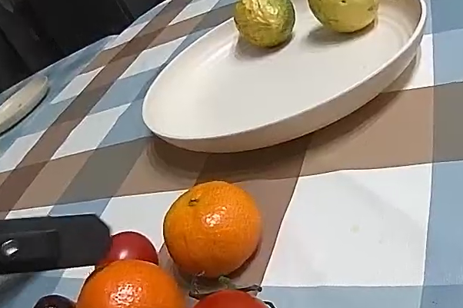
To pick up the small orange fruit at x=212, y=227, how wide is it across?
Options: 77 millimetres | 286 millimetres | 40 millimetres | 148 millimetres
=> 40 millimetres
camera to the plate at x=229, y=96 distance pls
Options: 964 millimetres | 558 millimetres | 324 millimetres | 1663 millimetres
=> 324 millimetres
